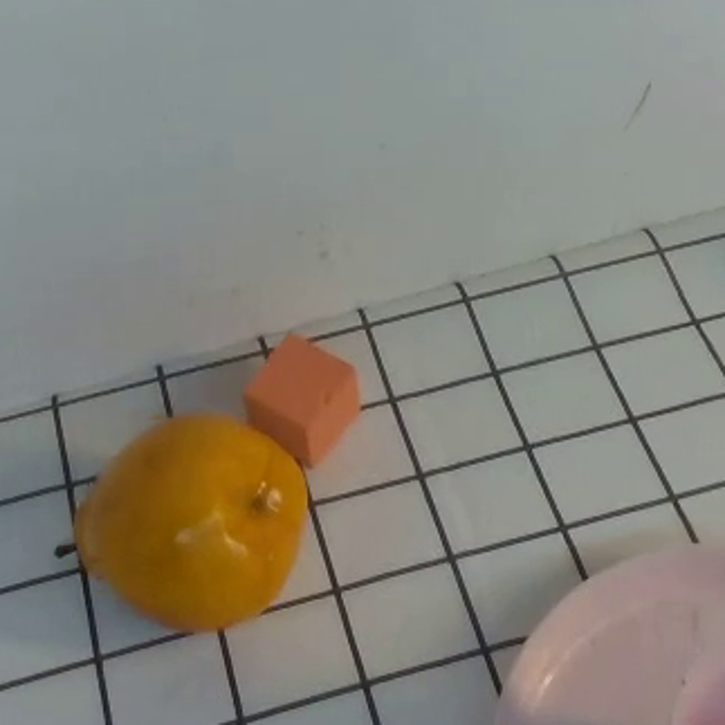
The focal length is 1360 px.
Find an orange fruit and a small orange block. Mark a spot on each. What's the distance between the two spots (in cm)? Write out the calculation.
Orange fruit: at (189, 524), depth ~ 50.0 cm
Small orange block: at (304, 396), depth ~ 57.8 cm
Difference across the image ~ 5.3 cm
Depth difference = 57.8 - 50.0 = 7.8 cm
Total distance = sqrt(difference across the image**2 + depth difference**2) = sqrt(5.3**2 + 7.8**2) = 9.4 cm
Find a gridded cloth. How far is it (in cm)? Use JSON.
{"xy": [577, 411], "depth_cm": 61.0}
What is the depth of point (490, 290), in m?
0.656
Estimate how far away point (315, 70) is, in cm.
50.2
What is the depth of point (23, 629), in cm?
55.2
